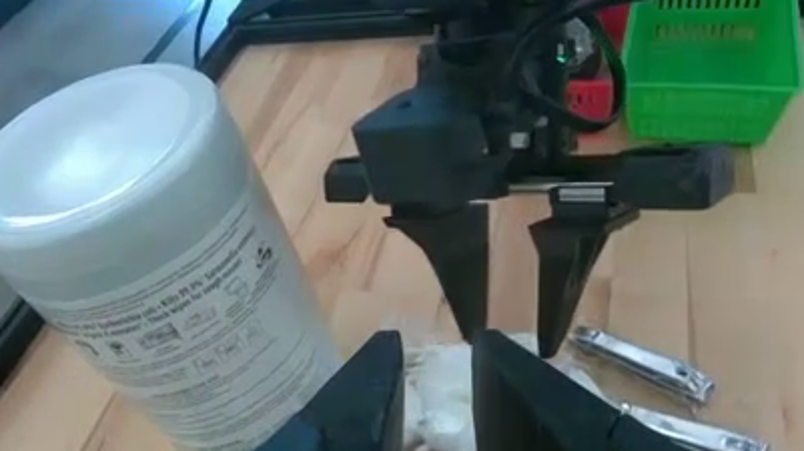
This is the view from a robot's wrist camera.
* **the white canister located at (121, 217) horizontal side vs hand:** left
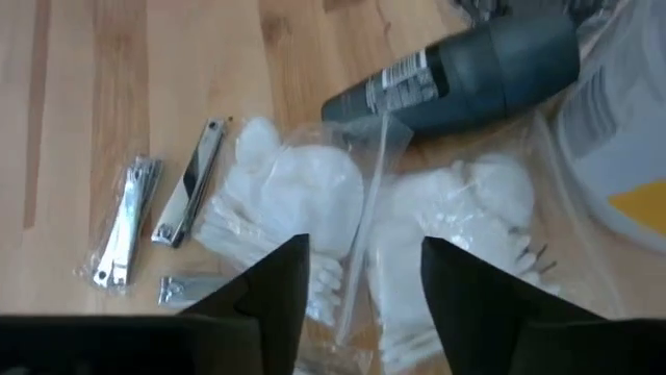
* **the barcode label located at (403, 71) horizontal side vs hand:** right
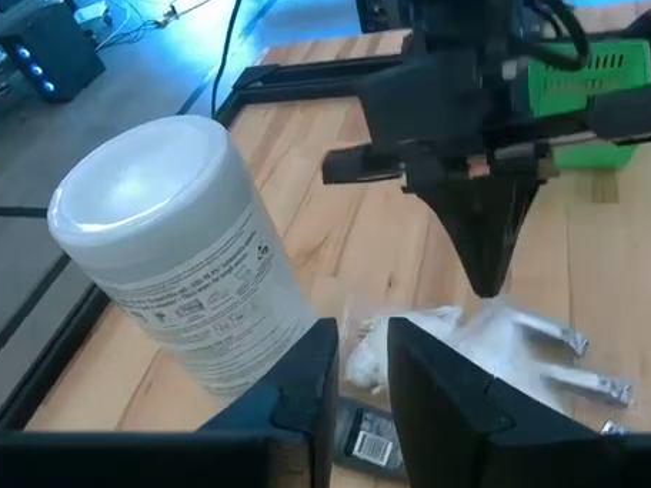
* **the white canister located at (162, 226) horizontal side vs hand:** left
